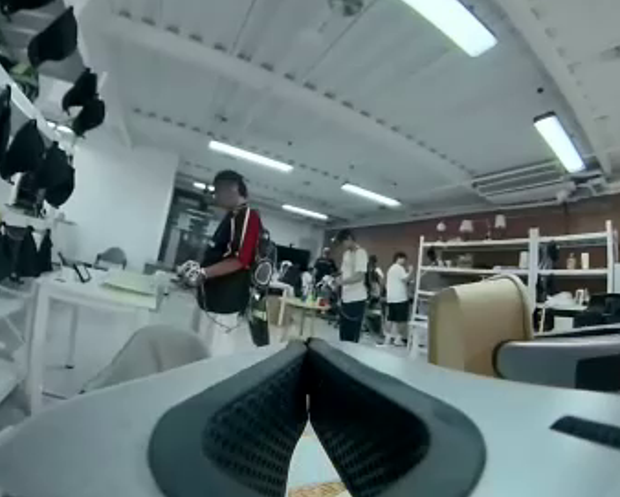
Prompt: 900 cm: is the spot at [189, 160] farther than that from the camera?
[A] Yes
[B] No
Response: B

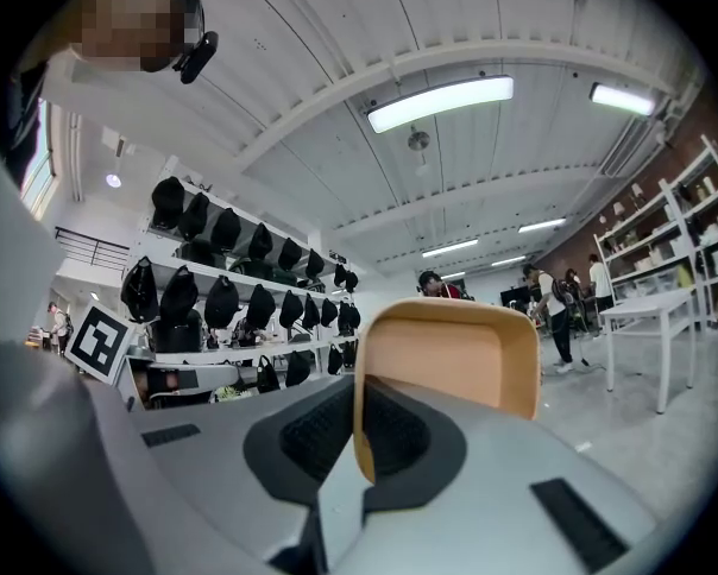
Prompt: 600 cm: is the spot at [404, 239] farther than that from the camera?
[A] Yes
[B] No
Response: B

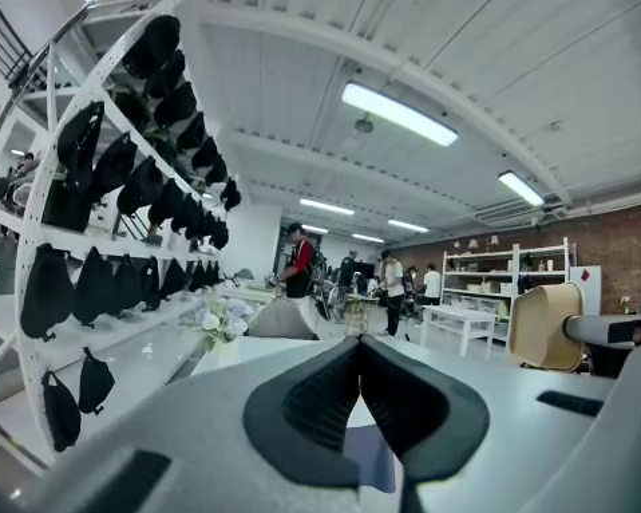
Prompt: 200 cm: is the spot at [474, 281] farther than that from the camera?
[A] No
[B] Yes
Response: B

